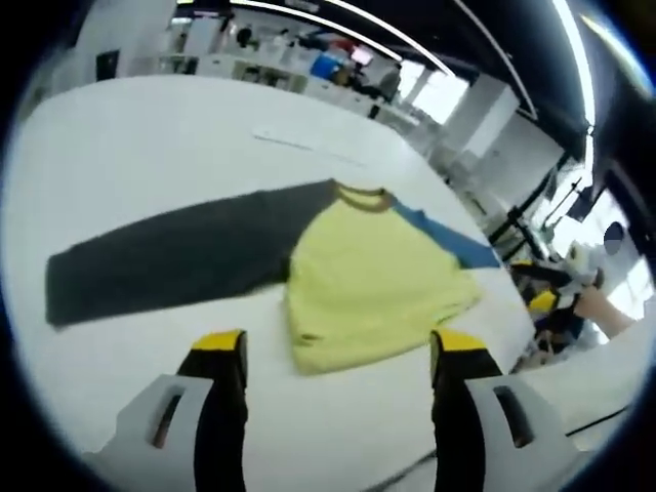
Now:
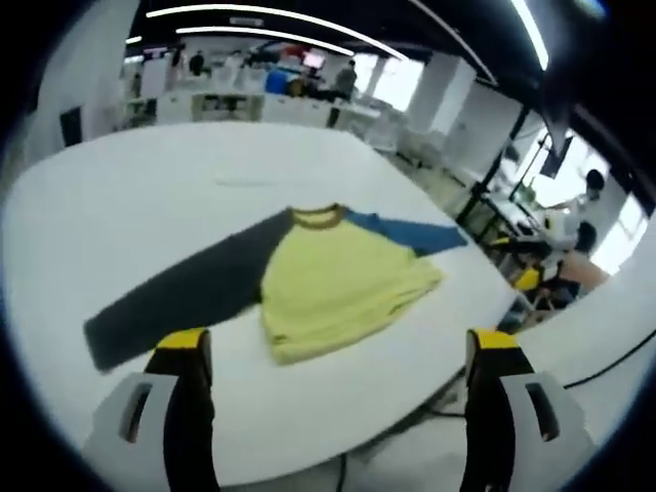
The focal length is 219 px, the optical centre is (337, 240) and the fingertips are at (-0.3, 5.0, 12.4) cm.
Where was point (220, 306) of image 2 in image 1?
[233, 276]
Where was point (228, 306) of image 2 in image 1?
[242, 278]
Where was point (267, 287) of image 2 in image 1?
[298, 264]
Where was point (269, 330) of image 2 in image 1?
[294, 322]
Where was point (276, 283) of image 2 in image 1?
[310, 262]
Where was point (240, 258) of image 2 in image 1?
[268, 221]
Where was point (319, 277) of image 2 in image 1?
[363, 266]
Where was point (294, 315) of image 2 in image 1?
[330, 307]
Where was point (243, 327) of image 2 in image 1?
[260, 310]
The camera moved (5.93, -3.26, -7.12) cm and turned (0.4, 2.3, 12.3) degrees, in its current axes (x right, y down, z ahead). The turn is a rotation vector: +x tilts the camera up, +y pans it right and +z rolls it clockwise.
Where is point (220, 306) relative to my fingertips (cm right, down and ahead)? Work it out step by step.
Same point in image 1: (233, 276)
Lens distortion: too large to triangulate
Depth by eye: about 26.2 cm
Right of the camera: about -16.2 cm
Down from the camera: about 9.3 cm
From the fingertips = (right, down, depth) - fingertips = (-16.2, 9.3, 26.2) - (-0.3, 5.0, 12.4) = (-15.9, 4.3, 13.8) cm
Is that point where the fingertips would close? no
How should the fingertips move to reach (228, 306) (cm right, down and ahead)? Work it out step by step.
Same point in image 1: (242, 278)
Lens distortion: too large to triangulate
Depth by eye: about 26.7 cm
Right of the camera: about -15.2 cm
Down from the camera: about 9.3 cm
From the fingertips = (right, down, depth) - fingertips = (-15.2, 9.3, 26.7) - (-0.3, 5.0, 12.4) = (-14.9, 4.3, 14.3) cm
Is that point where the fingertips would close? no
